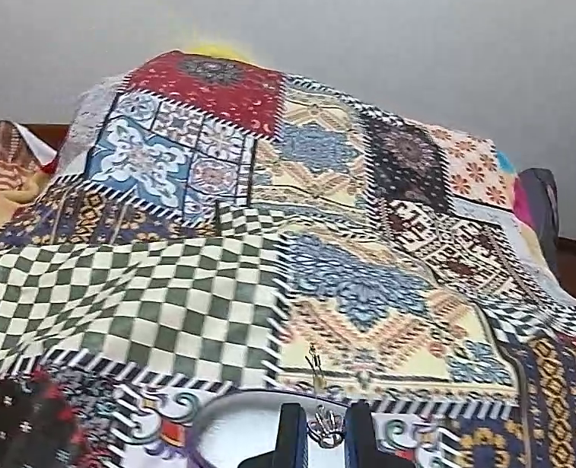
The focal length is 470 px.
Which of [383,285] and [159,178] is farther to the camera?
[159,178]

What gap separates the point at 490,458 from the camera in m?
0.258

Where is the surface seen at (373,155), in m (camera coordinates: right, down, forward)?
(0.131, -0.125, 0.719)

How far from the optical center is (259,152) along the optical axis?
666 mm

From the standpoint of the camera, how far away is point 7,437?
0.720 feet

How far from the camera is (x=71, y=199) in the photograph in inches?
18.61

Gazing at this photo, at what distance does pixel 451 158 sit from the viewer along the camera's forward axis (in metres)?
0.775

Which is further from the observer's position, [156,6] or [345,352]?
[156,6]

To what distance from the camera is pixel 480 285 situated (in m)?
0.545

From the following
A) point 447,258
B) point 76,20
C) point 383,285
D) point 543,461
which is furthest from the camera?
point 76,20

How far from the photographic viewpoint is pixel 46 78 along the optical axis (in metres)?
1.368

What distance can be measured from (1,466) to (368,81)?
147.7 centimetres

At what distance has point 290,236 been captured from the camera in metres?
0.392

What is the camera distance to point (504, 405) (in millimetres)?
281

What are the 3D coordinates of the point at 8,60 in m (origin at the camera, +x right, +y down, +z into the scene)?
(-0.948, -0.618, 1.307)

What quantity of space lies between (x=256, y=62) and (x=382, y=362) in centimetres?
130.4

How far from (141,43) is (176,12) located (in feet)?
0.492

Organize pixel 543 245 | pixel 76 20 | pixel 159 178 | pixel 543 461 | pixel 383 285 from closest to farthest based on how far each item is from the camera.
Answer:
pixel 543 461
pixel 383 285
pixel 159 178
pixel 76 20
pixel 543 245

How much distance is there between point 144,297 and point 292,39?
1278 millimetres

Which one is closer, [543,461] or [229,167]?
[543,461]

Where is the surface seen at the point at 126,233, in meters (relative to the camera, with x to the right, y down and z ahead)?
(-0.174, -0.004, 0.486)

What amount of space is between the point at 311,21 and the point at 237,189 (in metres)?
0.967

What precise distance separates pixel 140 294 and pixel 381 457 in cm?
23.3
